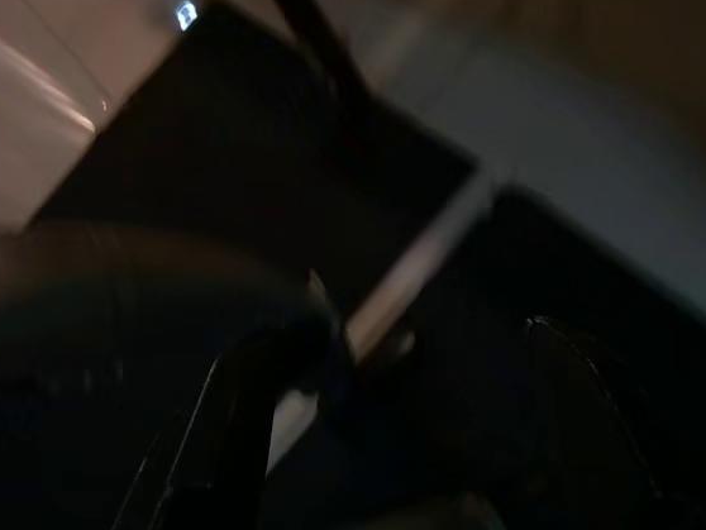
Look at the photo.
how about point (x=199, y=418), is it farther than 50 mm from the camera
Write 1 for yes and 0 for no. Answer: 1
depth of point (x=447, y=196)
Use mm. Roughly is fine. Answer in a sentence. Answer: The camera is 834 mm from point (x=447, y=196).
How far does the camera sit from point (x=471, y=44) in mm? Roughly is fine. Answer in a sentence. Answer: I'd estimate 936 mm.
which is nearer, point (x=520, y=52) or point (x=395, y=347)
Answer in a sentence. Answer: It looks like point (x=395, y=347) is nearer.
How far is point (x=416, y=325) from where the picture was taken in mm? Roughly is fine. Tell me briefly. Answer: Maybe 770 mm.
